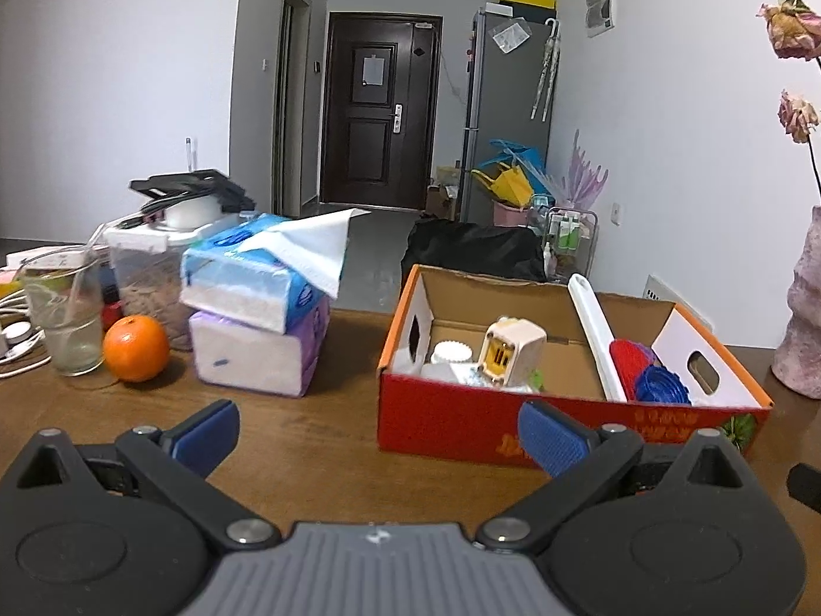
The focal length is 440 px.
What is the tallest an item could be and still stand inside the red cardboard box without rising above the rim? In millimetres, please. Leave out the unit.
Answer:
68
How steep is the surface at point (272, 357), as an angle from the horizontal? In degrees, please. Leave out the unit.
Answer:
88
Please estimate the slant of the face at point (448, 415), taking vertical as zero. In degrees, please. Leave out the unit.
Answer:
4
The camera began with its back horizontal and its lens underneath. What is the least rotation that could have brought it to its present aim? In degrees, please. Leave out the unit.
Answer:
67
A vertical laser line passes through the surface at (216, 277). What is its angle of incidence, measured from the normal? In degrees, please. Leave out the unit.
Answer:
83
